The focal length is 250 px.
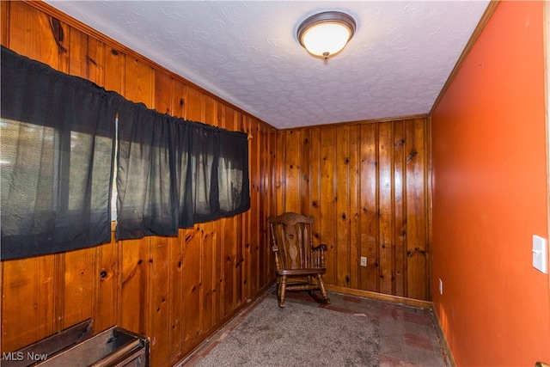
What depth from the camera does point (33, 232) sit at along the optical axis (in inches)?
45.1

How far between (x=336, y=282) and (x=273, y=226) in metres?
1.19

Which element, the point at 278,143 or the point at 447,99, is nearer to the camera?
the point at 447,99

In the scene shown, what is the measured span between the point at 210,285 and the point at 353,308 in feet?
5.68

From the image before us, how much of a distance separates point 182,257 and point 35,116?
4.39 ft

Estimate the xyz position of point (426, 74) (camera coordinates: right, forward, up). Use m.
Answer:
(1.19, 1.95, 0.85)

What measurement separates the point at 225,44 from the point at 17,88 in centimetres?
104

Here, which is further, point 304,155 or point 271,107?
point 304,155

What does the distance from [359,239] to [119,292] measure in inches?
108

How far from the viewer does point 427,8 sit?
1.23 meters

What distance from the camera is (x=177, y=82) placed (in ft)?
6.63

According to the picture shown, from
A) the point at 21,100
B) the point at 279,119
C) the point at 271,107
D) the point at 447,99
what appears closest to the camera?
the point at 21,100

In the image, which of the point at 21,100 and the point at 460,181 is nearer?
the point at 21,100

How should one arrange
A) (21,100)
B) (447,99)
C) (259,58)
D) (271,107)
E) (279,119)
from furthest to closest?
1. (279,119)
2. (271,107)
3. (447,99)
4. (259,58)
5. (21,100)

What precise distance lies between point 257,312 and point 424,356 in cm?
163

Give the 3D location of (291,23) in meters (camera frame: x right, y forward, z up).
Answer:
(0.09, 1.35, 0.87)

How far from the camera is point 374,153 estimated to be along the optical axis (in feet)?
10.7

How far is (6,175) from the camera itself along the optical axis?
3.47 feet

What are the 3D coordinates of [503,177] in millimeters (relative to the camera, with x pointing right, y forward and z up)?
(1055, 1150, 28)

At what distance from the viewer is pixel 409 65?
5.94 ft

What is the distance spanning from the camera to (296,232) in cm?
330

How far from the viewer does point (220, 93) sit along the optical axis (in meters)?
2.37

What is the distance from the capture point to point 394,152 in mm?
3166
